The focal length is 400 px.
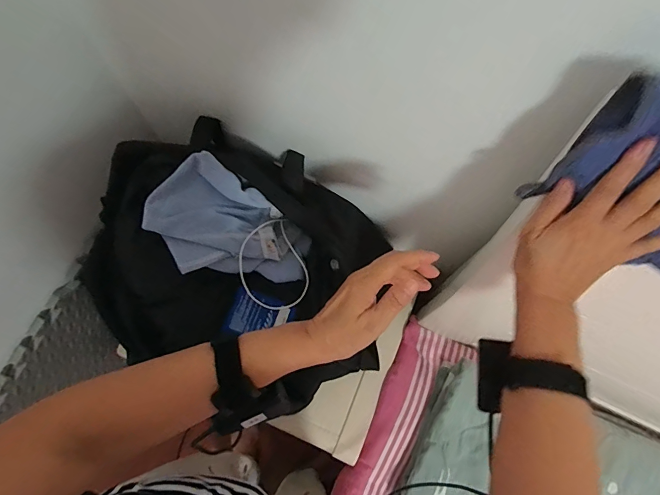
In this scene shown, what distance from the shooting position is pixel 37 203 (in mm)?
603

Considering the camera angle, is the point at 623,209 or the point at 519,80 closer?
the point at 623,209

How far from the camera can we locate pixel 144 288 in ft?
1.855

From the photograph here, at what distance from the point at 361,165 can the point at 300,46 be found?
0.660ft

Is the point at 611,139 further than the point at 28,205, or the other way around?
the point at 28,205

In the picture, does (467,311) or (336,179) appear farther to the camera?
(467,311)

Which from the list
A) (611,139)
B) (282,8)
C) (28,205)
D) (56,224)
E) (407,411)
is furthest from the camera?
(407,411)

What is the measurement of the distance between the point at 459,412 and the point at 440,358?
0.117 metres

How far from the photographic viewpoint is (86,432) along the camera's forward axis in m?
0.287

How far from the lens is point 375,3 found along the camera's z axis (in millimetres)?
585

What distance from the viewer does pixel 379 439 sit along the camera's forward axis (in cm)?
75.0

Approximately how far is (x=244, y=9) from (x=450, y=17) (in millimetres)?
344

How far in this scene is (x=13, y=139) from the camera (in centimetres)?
48.3

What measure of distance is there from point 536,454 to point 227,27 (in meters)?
0.563

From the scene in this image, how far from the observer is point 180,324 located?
568mm

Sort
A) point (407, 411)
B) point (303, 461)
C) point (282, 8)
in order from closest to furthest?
point (282, 8)
point (407, 411)
point (303, 461)

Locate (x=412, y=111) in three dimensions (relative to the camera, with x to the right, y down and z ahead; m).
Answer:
(0.148, -0.244, 0.711)

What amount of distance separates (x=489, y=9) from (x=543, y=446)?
64.7cm

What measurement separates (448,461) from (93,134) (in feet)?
2.497

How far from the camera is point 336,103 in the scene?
0.684 metres

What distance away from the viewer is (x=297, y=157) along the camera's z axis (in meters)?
0.645

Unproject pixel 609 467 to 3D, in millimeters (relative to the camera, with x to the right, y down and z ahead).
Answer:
(471, 371, 666)

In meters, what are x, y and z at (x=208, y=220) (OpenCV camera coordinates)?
(-0.171, -0.038, 0.558)
